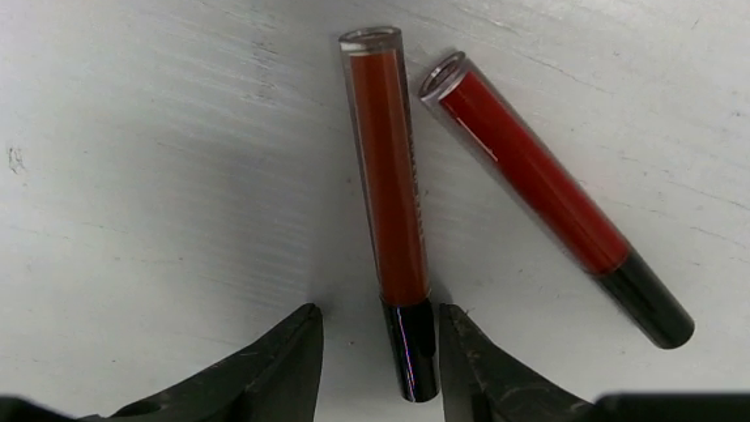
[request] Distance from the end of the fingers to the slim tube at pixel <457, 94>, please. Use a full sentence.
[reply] Right now, the slim tube at pixel <457, 94> is 2.7 inches from the gripper tips.
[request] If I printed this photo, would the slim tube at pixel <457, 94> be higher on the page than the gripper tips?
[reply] Yes.
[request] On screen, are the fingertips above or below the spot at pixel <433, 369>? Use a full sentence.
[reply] In the photo, the fingertips are above the spot at pixel <433, 369>.
